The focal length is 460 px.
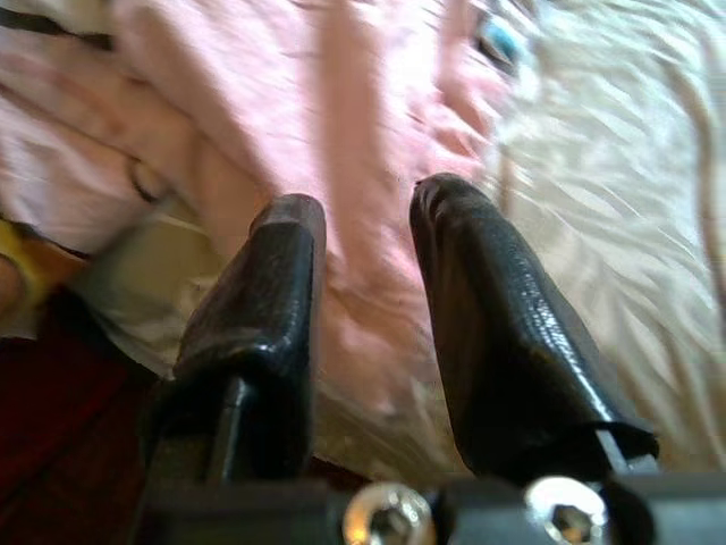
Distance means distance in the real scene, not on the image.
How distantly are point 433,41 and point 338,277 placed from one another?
0.19 m

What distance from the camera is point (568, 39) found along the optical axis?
0.39m

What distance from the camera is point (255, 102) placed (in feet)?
0.82

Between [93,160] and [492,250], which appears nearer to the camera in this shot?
[492,250]

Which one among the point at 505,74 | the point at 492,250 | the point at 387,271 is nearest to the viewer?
the point at 492,250

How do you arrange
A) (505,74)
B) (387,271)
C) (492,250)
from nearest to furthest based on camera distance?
1. (492,250)
2. (387,271)
3. (505,74)

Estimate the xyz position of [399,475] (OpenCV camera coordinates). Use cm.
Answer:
(3.3, 16.2, 35.4)

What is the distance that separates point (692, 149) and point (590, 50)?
0.399 feet

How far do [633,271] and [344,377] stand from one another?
0.18 metres

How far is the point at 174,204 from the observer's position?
0.28 m

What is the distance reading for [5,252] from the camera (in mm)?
251

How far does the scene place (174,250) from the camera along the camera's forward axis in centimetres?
28.5

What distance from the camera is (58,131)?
10.40 inches

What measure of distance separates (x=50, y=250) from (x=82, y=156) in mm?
58

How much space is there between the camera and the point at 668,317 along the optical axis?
25.7 cm

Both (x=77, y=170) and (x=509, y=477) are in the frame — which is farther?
(x=77, y=170)

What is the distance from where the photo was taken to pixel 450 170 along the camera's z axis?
270mm

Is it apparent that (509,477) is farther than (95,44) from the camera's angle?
No

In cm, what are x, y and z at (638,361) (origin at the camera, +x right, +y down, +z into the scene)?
(15.6, 5.1, 24.9)

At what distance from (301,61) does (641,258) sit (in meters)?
0.24

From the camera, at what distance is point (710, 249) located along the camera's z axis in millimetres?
282

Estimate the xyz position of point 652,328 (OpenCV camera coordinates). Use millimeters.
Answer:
(168, 34, 255)

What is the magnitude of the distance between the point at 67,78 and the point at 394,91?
0.634 ft
